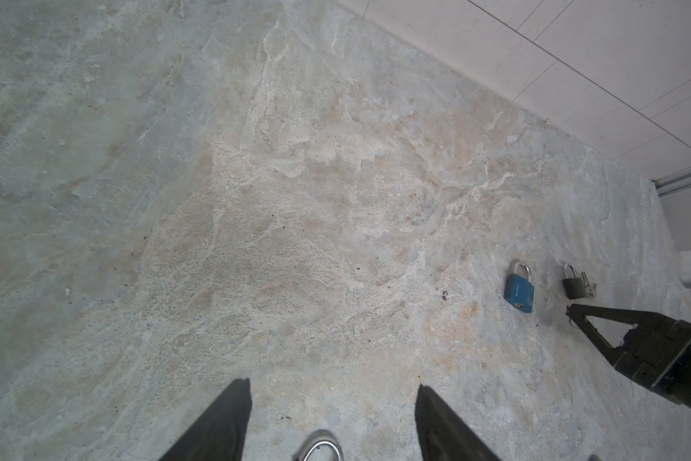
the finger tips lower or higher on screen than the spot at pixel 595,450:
higher
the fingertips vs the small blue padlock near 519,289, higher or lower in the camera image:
lower
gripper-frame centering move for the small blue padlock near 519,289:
24.7 cm right and 11.2 cm down
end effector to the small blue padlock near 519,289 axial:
21.2 cm
